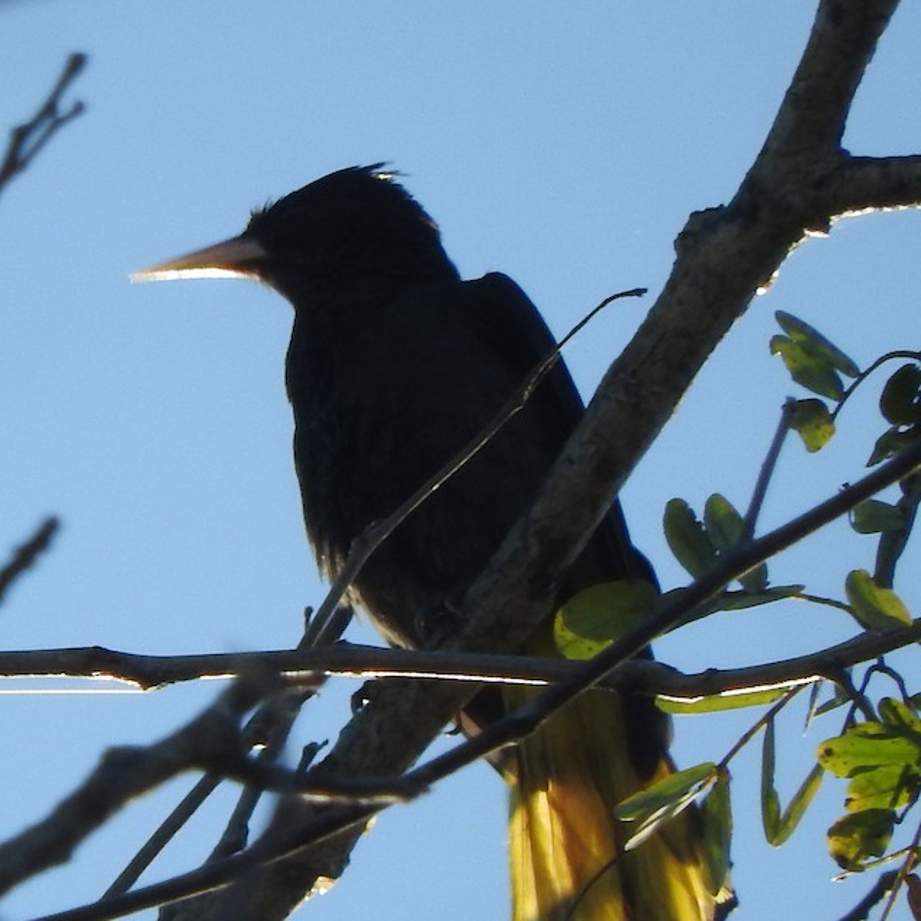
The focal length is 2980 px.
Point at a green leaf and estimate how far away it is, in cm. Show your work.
Position in the image: (721, 701)
Endpoints: (654, 705), (788, 691)
Apparent span = sqrt((788 - 654)^2 + (705 - 691)^2) = 135 px
True span ≈ 5.0 cm
Distance from the camera = focal length * true span / apparent span = 2980 * 5.0 / 135 = 110.4 cm
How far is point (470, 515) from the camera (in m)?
1.607
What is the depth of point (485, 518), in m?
1.605
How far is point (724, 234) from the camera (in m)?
1.191
